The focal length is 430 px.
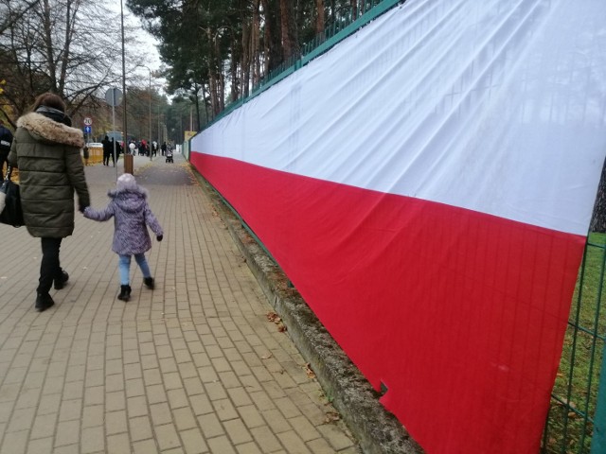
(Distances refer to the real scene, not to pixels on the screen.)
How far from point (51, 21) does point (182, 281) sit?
15.1 metres

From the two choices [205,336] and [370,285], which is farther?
[205,336]

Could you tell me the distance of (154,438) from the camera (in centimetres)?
237

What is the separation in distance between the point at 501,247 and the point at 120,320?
346 cm

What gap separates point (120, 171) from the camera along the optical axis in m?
23.4

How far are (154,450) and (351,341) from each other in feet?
4.21

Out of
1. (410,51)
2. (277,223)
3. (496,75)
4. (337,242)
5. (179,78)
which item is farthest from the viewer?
(179,78)

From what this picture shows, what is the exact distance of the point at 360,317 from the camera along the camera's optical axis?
8.64 ft

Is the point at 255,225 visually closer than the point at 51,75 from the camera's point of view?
Yes

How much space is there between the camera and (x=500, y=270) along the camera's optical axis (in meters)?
1.60

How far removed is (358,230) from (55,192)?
9.57ft

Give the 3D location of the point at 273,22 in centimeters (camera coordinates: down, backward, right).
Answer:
(-651, -1372, -95)

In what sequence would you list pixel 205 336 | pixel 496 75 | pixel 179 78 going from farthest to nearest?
pixel 179 78 > pixel 205 336 > pixel 496 75

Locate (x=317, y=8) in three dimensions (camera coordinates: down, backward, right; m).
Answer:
(-6.65, -13.09, 0.45)

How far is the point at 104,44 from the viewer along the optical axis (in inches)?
711

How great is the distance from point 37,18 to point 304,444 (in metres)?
17.3

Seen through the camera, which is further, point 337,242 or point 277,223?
point 277,223

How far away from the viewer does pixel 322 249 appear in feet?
10.7

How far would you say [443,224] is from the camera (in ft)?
6.20

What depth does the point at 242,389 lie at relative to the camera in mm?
2889

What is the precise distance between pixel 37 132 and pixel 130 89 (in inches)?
805

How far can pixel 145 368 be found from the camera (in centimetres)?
312

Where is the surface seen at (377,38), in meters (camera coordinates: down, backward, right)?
(-1.15, -2.63, 0.45)
